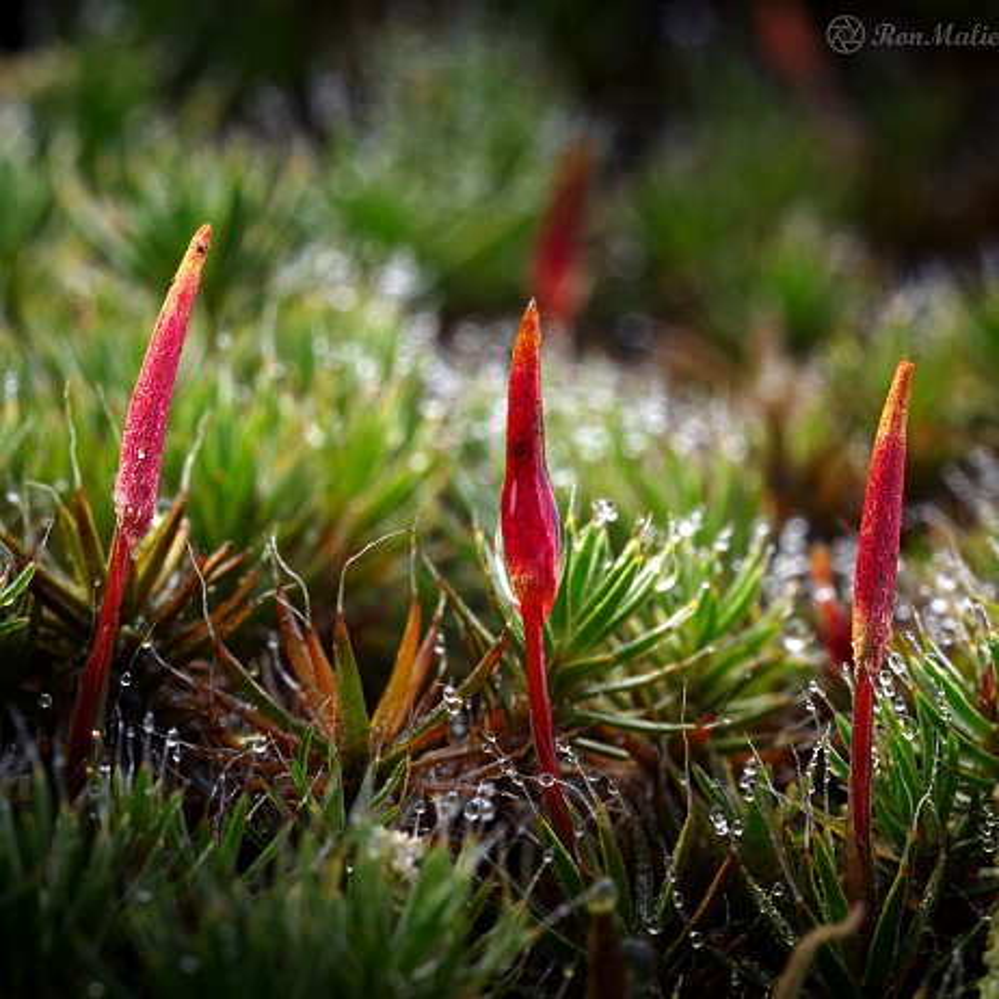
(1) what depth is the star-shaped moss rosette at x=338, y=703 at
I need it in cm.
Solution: Around 4.9cm.
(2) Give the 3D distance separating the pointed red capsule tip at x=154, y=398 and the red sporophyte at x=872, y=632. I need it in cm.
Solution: Around 2.2cm.
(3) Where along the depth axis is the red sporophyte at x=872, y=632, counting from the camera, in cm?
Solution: Around 4.6cm.
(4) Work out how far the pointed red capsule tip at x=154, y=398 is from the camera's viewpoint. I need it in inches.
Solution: Around 1.8in.
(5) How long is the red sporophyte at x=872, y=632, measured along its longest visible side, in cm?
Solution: Around 1.7cm.
